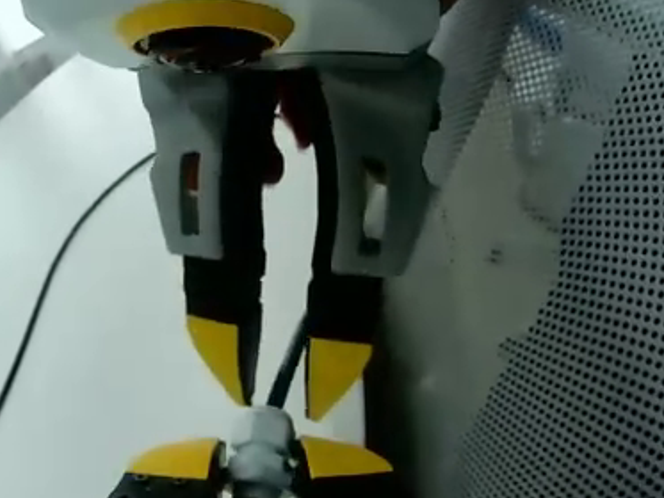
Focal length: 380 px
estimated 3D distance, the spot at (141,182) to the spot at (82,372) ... 9.8 inches.
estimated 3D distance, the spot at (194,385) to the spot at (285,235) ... 5.6 inches.
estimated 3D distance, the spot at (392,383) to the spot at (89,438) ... 8.3 inches.
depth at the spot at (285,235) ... 12.3 inches.
